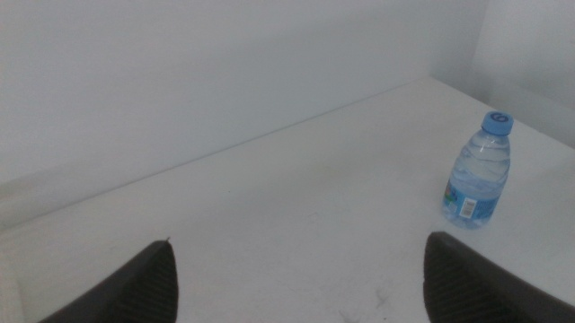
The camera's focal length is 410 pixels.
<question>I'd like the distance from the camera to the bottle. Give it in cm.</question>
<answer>48.6cm</answer>
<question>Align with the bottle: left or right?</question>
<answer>right</answer>
